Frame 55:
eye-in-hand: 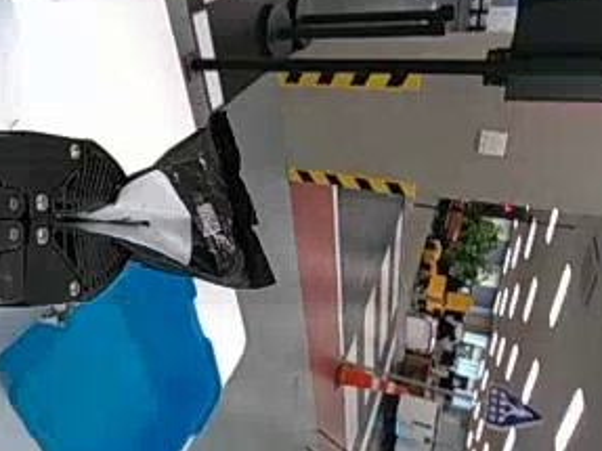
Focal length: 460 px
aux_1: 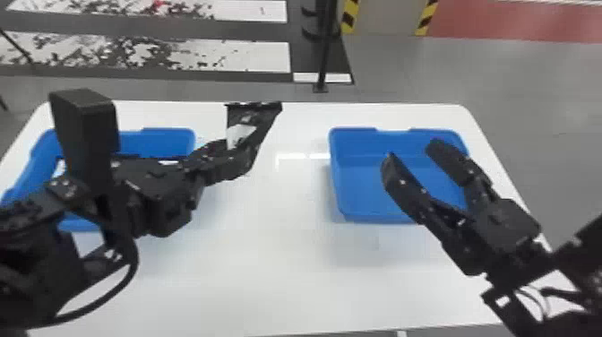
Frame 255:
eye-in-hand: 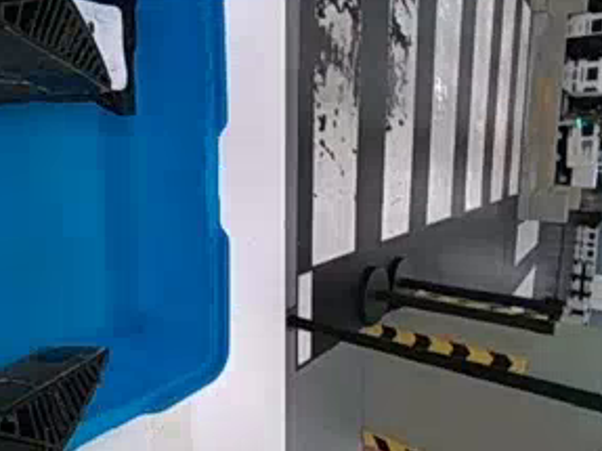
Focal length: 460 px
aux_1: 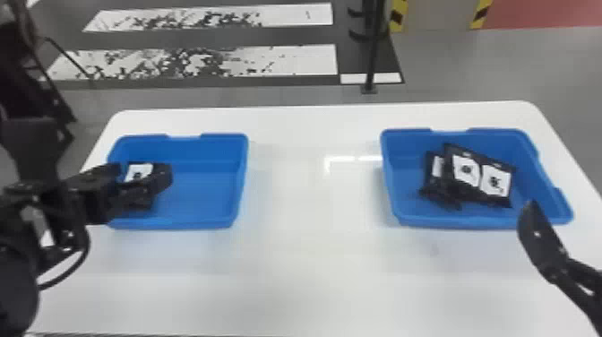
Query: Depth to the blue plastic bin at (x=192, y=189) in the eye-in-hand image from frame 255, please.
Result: Around 35 cm
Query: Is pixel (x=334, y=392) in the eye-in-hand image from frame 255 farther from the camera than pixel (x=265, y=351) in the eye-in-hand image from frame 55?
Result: No
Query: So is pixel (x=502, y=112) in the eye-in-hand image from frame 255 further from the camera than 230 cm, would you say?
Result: Yes
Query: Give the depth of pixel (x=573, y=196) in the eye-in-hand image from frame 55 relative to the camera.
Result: Around 233 cm
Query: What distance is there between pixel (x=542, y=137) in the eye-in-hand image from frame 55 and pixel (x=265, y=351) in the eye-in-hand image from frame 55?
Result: Around 212 cm
